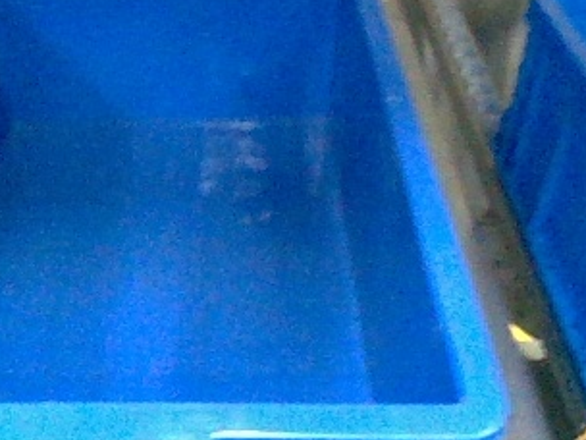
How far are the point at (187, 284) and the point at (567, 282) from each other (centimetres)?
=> 27.6 centimetres.
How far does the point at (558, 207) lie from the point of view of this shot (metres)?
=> 0.571 metres.
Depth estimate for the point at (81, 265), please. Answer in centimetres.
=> 60.3 centimetres.
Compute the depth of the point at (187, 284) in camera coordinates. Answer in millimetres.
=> 591 millimetres.
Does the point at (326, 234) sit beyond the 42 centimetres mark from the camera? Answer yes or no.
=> Yes.
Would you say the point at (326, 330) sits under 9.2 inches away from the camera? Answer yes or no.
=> No.
